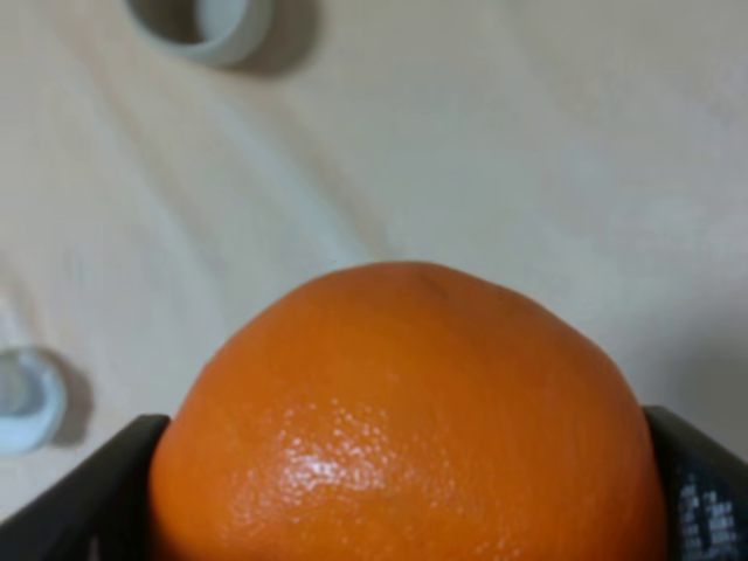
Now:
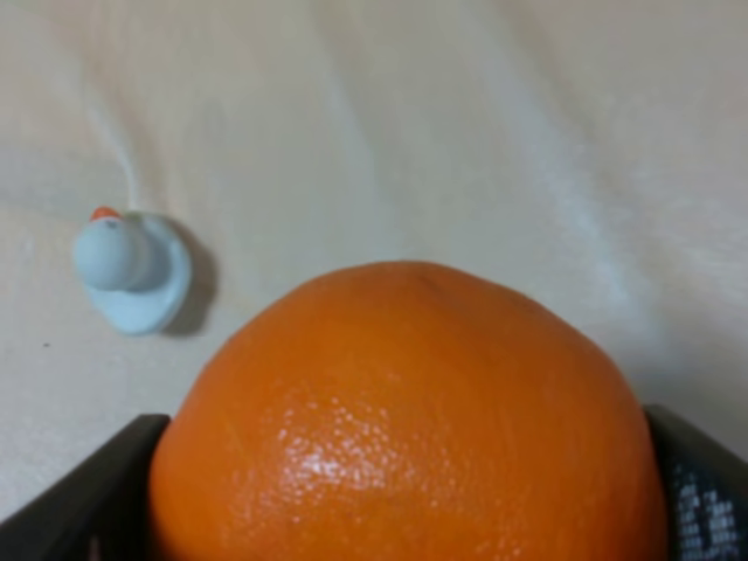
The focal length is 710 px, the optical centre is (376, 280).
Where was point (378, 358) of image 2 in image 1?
moved
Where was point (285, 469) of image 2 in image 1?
moved
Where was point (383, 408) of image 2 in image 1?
moved
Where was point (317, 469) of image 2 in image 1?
moved
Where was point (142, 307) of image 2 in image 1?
[26, 429]
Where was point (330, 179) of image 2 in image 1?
[176, 302]
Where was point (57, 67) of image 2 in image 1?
out of view
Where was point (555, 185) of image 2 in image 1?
hidden
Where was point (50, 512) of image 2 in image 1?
on the gripper
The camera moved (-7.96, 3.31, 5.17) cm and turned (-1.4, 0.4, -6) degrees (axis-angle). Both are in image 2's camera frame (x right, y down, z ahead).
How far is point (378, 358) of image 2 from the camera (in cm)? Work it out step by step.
In image 1: it moved, so can't triangulate
Depth by eye ≈ 8.4 cm
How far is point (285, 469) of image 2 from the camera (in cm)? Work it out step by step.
In image 1: it moved, so can't triangulate
Depth by eye ≈ 7.9 cm
